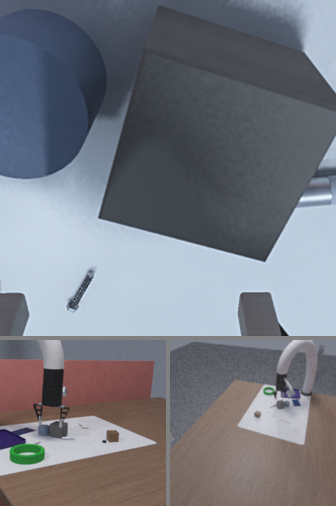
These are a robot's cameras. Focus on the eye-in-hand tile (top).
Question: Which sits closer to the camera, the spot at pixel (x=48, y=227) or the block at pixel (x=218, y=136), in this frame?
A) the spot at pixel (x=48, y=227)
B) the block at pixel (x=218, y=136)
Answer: B

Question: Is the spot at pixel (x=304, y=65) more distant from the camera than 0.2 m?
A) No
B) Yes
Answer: A

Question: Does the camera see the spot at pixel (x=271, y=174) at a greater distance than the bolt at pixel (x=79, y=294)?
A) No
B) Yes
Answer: A

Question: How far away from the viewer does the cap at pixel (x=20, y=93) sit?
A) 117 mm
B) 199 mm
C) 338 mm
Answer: A

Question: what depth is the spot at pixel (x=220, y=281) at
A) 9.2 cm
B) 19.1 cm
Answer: B

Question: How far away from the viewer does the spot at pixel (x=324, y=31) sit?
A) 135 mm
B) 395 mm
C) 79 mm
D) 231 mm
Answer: A

